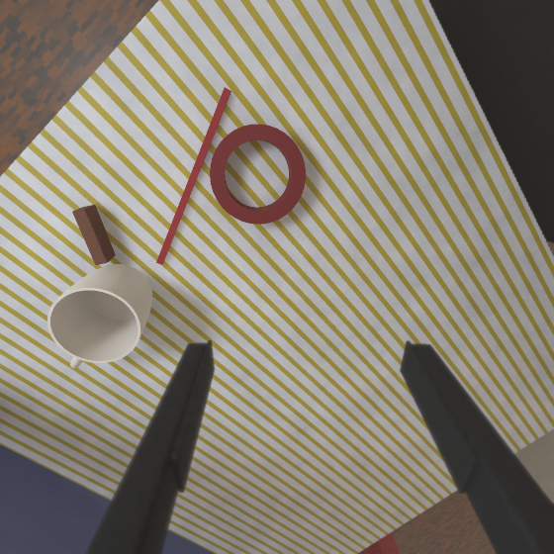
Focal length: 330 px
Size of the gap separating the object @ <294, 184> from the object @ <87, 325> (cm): 13 cm
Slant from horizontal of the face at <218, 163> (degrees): 0°
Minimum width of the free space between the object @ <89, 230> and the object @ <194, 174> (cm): 5 cm
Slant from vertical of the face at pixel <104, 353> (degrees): 0°
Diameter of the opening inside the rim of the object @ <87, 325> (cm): 8 cm
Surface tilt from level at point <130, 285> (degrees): 88°
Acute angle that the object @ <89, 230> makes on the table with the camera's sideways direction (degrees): 80°
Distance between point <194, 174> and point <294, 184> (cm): 11 cm
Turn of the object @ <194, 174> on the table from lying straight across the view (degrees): 64°
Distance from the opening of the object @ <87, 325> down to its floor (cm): 8 cm
